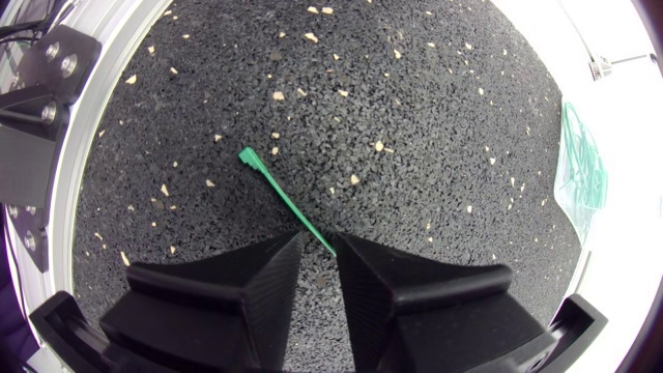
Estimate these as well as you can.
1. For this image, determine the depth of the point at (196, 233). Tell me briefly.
The point at (196, 233) appears at a camera distance of 106 millimeters.
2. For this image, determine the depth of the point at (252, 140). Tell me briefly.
The point at (252, 140) appears at a camera distance of 109 millimeters.
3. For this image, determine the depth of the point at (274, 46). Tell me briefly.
The point at (274, 46) appears at a camera distance of 109 millimeters.
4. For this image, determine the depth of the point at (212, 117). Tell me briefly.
The point at (212, 117) appears at a camera distance of 106 millimeters.
